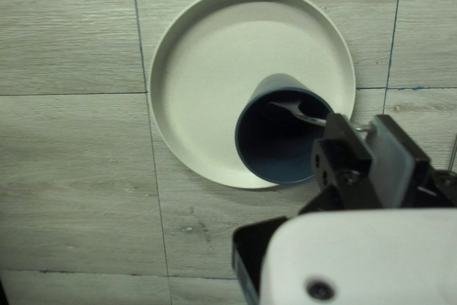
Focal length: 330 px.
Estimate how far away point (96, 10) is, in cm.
40.7
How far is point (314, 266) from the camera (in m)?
0.070
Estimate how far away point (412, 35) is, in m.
0.384
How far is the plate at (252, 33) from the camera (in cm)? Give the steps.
Actual size ≈ 25.1 cm
Opposite edges: (172, 151), (322, 11)
Size in pixels = √((322 - 172)² + (151 - 11)²) = 205 px
Depth = focal length · actual size / size in pixels = 330 · 25.1 / 205 = 40.4 cm
